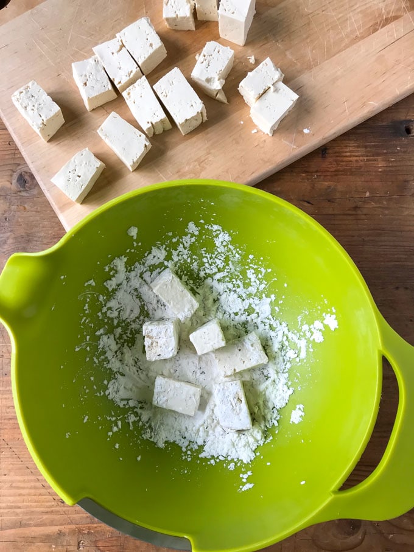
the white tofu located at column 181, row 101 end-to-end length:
4 cm
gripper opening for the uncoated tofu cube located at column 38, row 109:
2 cm
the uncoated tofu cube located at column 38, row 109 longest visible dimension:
3 cm
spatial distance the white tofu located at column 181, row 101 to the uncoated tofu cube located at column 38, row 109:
9 cm
